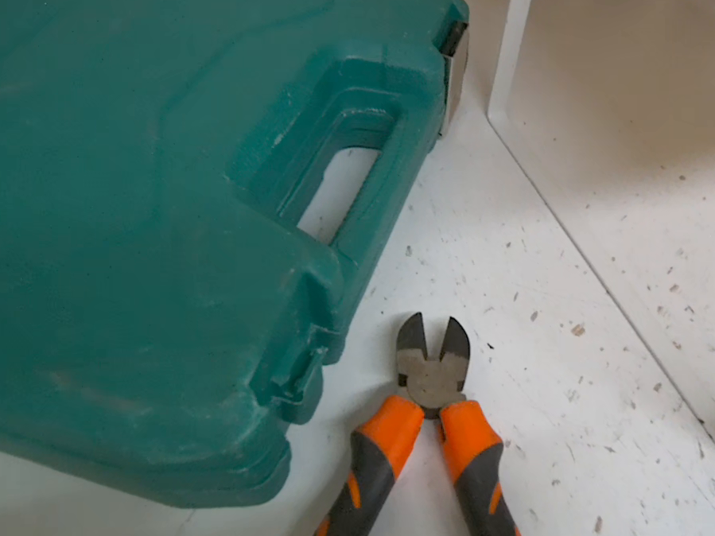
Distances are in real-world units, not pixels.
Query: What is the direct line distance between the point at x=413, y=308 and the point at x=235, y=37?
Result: My estimate is 119 millimeters.
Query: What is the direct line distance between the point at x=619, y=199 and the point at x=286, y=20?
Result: My estimate is 175 millimeters.
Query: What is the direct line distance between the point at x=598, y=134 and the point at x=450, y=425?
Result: My estimate is 203 millimeters.
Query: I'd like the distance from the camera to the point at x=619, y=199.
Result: It's roughly 261 millimeters from the lens.
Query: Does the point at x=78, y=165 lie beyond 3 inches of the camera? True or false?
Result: True
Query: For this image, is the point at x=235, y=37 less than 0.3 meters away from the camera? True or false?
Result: True
